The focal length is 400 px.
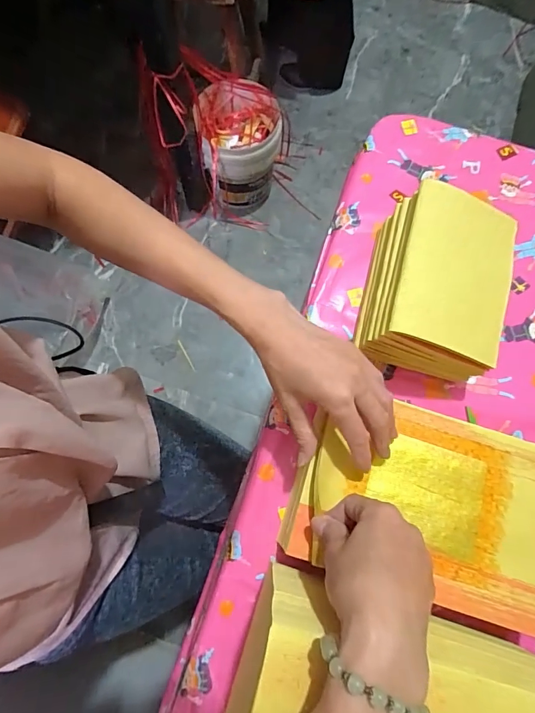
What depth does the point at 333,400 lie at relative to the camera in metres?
0.305

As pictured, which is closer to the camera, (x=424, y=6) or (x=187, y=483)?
(x=187, y=483)

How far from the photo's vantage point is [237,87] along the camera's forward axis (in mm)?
1091

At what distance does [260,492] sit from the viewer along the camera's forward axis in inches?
15.79

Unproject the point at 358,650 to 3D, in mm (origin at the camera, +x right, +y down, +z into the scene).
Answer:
(45, 147, 198)

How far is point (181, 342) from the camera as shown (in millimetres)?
1221

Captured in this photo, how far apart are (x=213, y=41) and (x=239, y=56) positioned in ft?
0.301

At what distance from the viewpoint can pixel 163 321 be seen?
123.3cm

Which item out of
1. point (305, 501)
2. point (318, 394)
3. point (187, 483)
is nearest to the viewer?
point (318, 394)

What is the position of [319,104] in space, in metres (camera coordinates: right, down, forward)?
(0.189, -0.919, 1.446)

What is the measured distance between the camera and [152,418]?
56.7cm

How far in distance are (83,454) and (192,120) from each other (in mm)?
1096

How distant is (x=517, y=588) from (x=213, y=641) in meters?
0.272

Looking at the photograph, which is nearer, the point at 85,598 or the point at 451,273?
the point at 451,273

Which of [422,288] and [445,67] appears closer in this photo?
[422,288]

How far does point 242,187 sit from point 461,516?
1128 mm

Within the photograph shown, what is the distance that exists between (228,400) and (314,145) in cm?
93.4

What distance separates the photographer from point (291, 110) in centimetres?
146.4

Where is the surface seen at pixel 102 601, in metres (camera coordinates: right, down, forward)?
(-0.210, 0.312, 0.504)

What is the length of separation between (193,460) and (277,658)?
1.273 ft

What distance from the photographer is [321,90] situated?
1.433m

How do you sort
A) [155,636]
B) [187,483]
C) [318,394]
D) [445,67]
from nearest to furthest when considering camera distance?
[318,394]
[187,483]
[155,636]
[445,67]

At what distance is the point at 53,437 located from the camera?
0.261m
